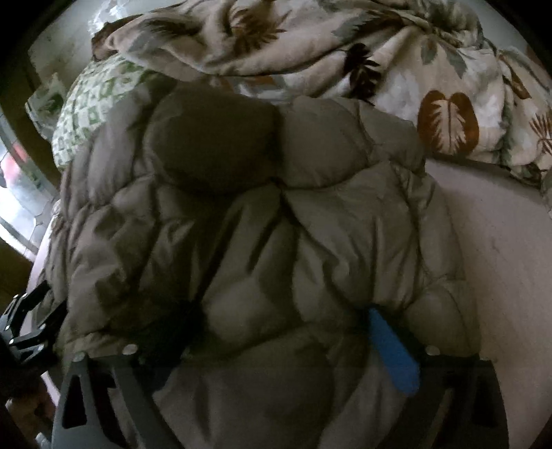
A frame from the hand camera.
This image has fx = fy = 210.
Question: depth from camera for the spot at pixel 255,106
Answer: The spot at pixel 255,106 appears at a camera distance of 0.140 m.

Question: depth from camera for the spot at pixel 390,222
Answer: The spot at pixel 390,222 appears at a camera distance of 0.114 m.

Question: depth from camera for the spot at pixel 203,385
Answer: The spot at pixel 203,385 appears at a camera distance of 0.073 m.

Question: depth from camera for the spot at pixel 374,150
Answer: The spot at pixel 374,150 appears at a camera distance of 0.140 m.

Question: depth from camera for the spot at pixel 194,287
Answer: The spot at pixel 194,287 appears at a camera distance of 0.095 m.

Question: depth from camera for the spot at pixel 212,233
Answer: The spot at pixel 212,233 appears at a camera distance of 0.104 m.

